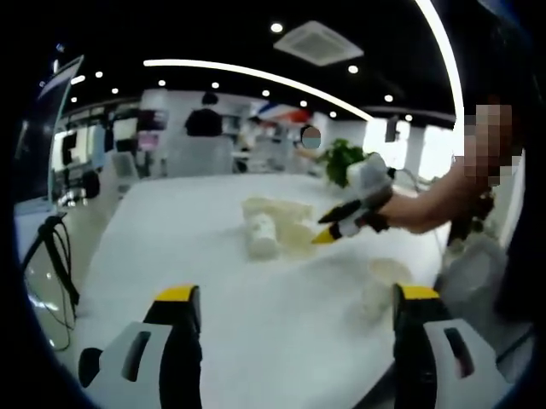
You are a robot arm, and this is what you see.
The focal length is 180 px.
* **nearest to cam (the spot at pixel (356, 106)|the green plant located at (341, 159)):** green plant located at (341, 159)
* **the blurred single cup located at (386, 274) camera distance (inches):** 8.3
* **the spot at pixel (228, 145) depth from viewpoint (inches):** 44.5
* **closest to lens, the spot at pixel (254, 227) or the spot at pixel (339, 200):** spot at pixel (254, 227)
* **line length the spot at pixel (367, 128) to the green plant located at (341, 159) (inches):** 201.4
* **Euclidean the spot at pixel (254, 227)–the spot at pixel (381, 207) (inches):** 9.6
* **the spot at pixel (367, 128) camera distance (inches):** 193.2
